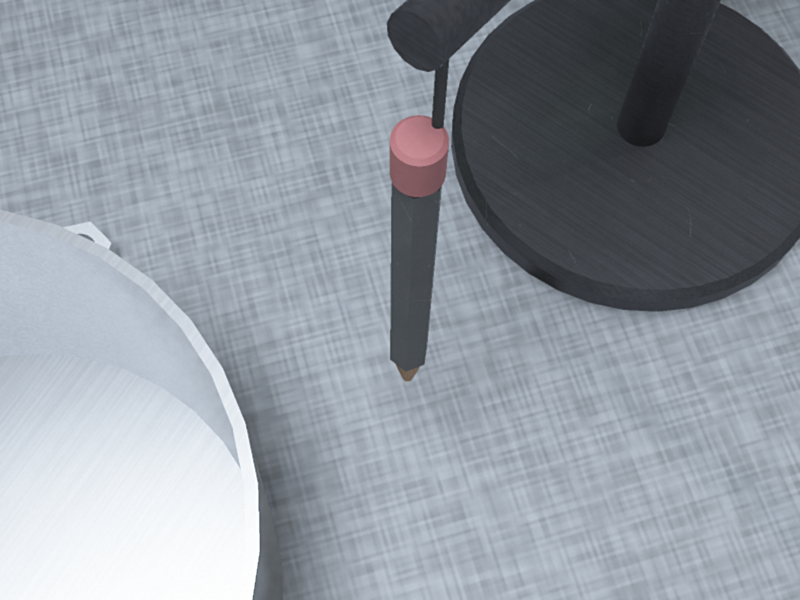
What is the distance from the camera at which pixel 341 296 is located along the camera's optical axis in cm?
37.7

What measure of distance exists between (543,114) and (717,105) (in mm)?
61

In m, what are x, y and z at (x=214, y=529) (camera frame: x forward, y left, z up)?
(0.342, 0.056, -0.070)

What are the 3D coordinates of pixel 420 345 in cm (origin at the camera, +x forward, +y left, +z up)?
(28.4, -0.5, -1.2)

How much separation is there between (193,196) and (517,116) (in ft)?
0.38

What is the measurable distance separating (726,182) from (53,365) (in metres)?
0.23

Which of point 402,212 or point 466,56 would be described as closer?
point 402,212

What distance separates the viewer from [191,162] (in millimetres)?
397

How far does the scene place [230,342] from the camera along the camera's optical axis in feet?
1.22

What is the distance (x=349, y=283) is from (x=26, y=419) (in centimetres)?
11.2

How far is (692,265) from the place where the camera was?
0.37 meters

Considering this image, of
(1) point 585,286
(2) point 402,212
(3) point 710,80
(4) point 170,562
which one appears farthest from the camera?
(3) point 710,80

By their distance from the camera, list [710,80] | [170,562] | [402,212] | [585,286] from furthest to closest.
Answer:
1. [710,80]
2. [585,286]
3. [170,562]
4. [402,212]

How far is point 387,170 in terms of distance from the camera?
39.7cm

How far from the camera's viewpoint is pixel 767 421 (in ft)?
1.19

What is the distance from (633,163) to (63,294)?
0.630 ft

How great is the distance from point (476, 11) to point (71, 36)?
0.29 m

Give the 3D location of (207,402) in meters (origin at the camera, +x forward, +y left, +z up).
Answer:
(0.321, 0.055, -0.029)

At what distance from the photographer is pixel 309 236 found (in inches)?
15.21

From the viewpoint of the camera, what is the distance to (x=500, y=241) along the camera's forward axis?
0.38 m

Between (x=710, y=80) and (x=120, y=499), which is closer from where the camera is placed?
(x=120, y=499)

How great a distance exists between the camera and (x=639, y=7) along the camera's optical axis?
1.343ft
